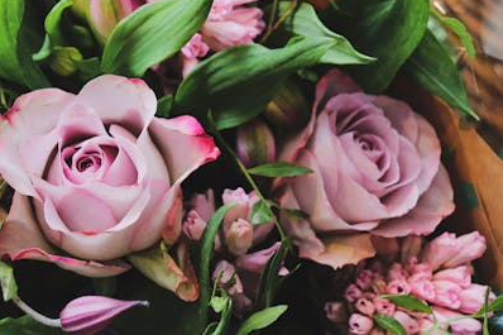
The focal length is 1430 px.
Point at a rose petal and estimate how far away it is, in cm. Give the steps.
Position in the image: (38, 248)
Edges: (3, 225), (116, 274)
Size in the image = sqrt((116 - 3)^2 + (274 - 225)^2) = 123 px
Real size ≈ 4.5 cm
Depth = focal length * real size / size in the image = 1430 * 4.5 / 123 = 52.3 cm
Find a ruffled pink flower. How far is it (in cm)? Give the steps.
Position in the image: (363, 176)
Edges: (335, 267), (383, 97)
Size in the image = sqrt((383 - 335)^2 + (267 - 97)^2) = 177 px
Real size ≈ 7.1 cm
Depth = focal length * real size / size in the image = 1430 * 7.1 / 177 = 57.4 cm
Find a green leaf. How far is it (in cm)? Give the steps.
Position in the image: (244, 80)
Edges: (173, 110), (335, 42)
Size in the image = sqrt((335 - 173)^2 + (110 - 42)^2) = 176 px
Real size ≈ 6.8 cm
Depth = focal length * real size / size in the image = 1430 * 6.8 / 176 = 55.2 cm
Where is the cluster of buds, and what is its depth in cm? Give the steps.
Position in the image: (234, 243)
Edges: (210, 190), (252, 305)
Size in the image = sqrt((252 - 210)^2 + (305 - 190)^2) = 122 px
Real size ≈ 4.6 cm
Depth = focal length * real size / size in the image = 1430 * 4.6 / 122 = 53.9 cm
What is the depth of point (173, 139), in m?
0.520
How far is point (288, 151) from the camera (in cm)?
57.9
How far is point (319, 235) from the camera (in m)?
0.576
